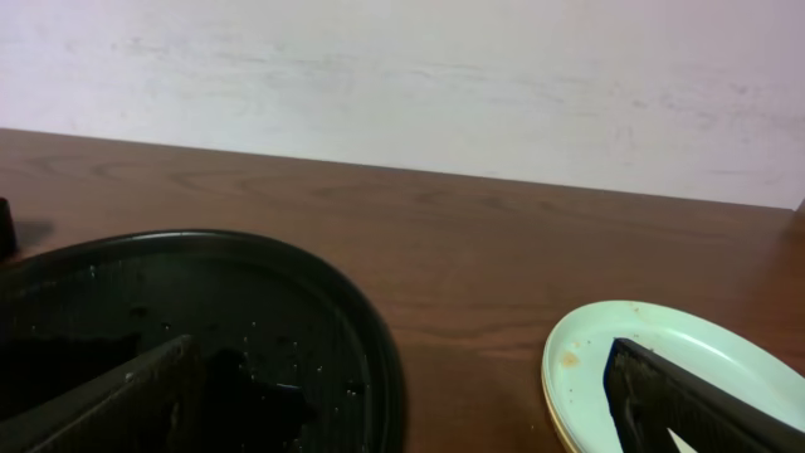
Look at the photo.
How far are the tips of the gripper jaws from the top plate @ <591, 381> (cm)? approximately 24.5 cm
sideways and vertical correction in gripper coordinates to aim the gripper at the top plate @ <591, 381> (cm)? right by 13.4 cm / down by 14.8 cm
